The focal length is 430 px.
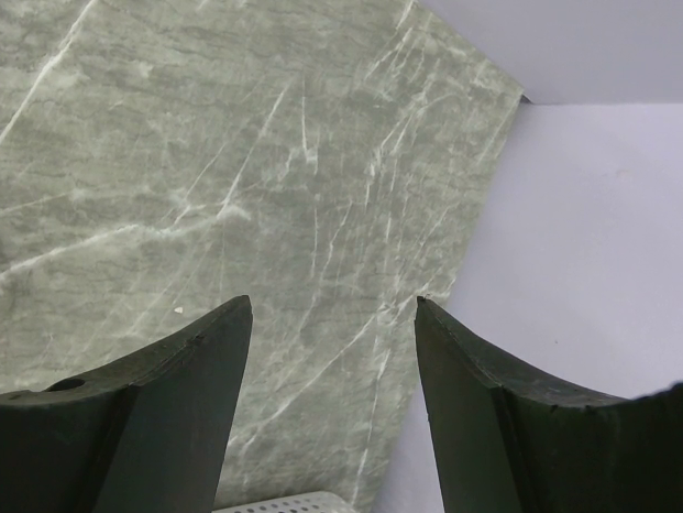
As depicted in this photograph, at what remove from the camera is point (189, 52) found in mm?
253

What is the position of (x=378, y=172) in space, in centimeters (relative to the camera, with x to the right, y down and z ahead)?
(3.1, -6.9, 35.4)

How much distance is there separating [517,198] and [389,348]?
20.1cm

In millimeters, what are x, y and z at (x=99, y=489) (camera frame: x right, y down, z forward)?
(-36, 35, 64)

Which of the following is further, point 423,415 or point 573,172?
point 423,415

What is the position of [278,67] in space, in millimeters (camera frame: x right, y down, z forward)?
(-42, -125, 285)

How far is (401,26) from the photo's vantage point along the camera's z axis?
32.9 centimetres

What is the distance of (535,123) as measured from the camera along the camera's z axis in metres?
0.443

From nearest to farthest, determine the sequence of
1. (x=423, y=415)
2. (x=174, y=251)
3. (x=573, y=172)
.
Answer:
(x=174, y=251), (x=573, y=172), (x=423, y=415)

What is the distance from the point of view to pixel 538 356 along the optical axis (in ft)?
1.296

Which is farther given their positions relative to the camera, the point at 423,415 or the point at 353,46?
the point at 423,415

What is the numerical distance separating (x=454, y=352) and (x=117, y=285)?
0.238 meters

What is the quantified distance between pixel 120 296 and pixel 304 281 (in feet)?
0.429

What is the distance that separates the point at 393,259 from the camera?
15.30 inches

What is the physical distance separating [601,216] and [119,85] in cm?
38.3

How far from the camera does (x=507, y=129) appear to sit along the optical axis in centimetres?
42.7

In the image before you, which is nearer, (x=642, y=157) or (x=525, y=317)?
(x=642, y=157)

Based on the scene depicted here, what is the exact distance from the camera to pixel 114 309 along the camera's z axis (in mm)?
270

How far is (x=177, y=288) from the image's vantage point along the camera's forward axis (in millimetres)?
288

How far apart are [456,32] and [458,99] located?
0.178ft

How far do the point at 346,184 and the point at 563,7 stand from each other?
0.193m

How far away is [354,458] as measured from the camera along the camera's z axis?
0.433 meters

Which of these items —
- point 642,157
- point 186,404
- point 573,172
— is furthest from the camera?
point 573,172
